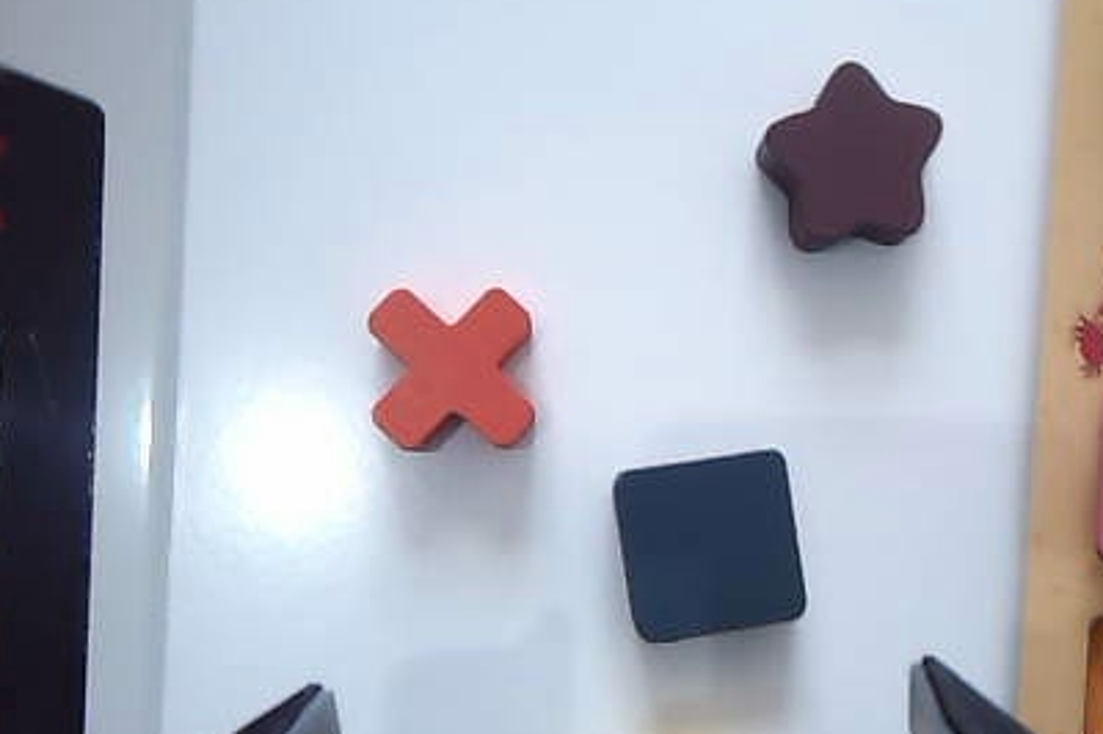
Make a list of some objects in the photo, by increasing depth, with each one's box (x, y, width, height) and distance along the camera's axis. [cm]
1. red cross block: [370, 287, 165, 163]; 21.7 cm
2. dark blue square block: [612, 450, 193, 193]; 22.1 cm
3. dark purple star block: [758, 63, 185, 188]; 22.3 cm

